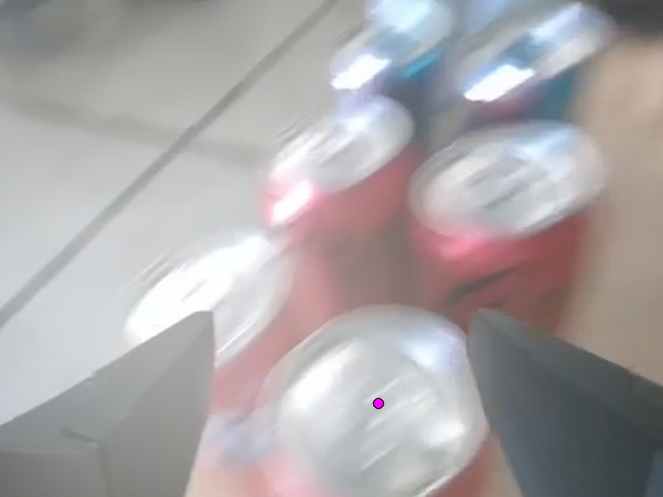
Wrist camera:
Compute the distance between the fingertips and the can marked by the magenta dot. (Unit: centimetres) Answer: 3.3
